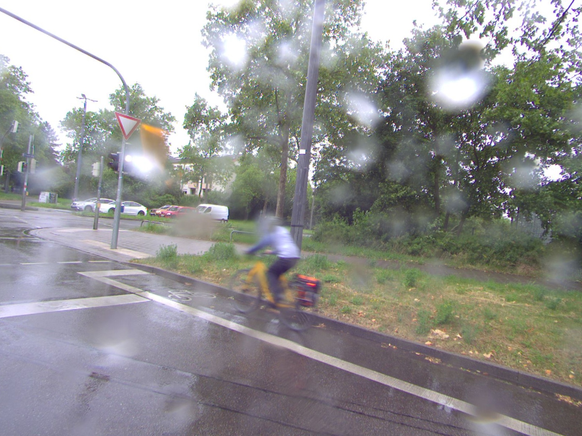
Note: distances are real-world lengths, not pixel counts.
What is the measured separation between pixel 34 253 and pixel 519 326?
1050 cm

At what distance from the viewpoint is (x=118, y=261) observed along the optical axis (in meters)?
9.52

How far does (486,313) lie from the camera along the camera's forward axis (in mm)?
6010

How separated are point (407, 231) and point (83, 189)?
61464 mm

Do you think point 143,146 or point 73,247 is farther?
point 143,146

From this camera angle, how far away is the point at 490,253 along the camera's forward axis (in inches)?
517

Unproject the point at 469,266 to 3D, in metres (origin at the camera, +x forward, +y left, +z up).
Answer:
(13.19, -6.79, -1.75)

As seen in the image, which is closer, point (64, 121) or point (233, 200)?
point (64, 121)

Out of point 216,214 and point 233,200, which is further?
point 233,200

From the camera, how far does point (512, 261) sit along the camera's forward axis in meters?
12.7

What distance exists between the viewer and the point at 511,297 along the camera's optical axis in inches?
275

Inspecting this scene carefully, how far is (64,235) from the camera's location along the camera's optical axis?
44.1 feet

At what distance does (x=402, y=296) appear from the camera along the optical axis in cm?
697

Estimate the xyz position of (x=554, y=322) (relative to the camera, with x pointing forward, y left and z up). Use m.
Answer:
(5.71, -4.40, -1.68)

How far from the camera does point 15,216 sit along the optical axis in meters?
18.8

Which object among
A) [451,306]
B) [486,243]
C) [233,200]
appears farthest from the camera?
[233,200]

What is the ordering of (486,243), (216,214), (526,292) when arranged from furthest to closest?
1. (216,214)
2. (486,243)
3. (526,292)

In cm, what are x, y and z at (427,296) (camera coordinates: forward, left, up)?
(699, -275, -151)

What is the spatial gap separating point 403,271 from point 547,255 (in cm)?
726

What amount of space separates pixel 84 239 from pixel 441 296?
11743 mm

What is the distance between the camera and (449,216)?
62.9ft

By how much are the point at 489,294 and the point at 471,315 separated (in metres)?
1.68

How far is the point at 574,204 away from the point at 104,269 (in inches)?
583
